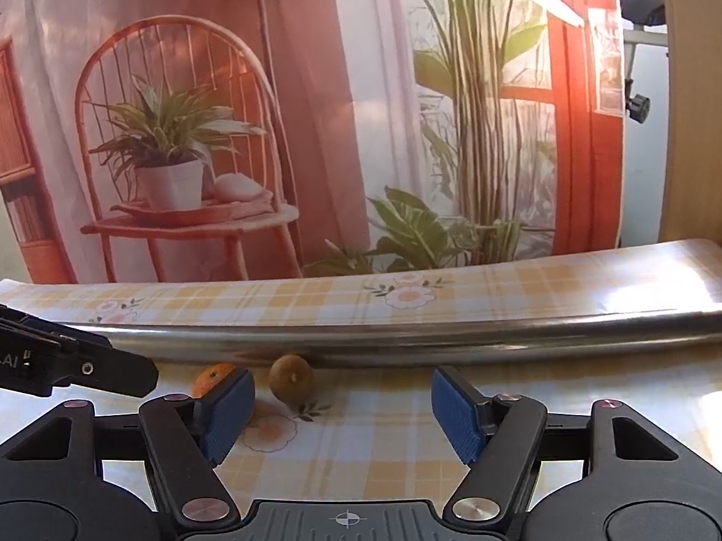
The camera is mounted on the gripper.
Q1. Quick one: is the small brown kiwi at pixel [293, 380] under 1 cm wide? True or false?
A1. false

